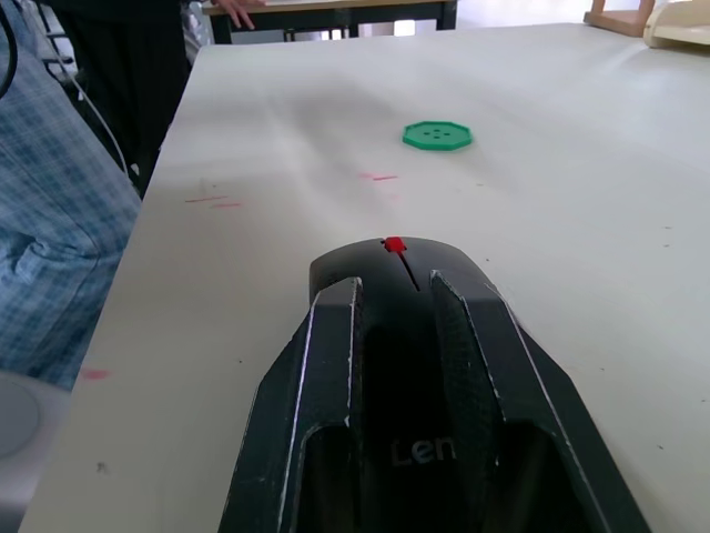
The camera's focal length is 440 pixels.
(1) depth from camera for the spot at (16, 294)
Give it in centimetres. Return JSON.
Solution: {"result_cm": 43.5}
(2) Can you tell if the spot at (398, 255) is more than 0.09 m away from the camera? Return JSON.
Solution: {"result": true}
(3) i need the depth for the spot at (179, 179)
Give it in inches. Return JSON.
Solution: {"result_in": 9.4}
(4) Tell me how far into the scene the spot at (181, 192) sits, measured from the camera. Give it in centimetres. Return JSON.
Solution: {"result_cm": 22.6}
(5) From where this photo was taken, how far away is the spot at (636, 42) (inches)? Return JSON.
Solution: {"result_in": 19.0}
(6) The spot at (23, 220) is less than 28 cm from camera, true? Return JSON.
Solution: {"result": false}
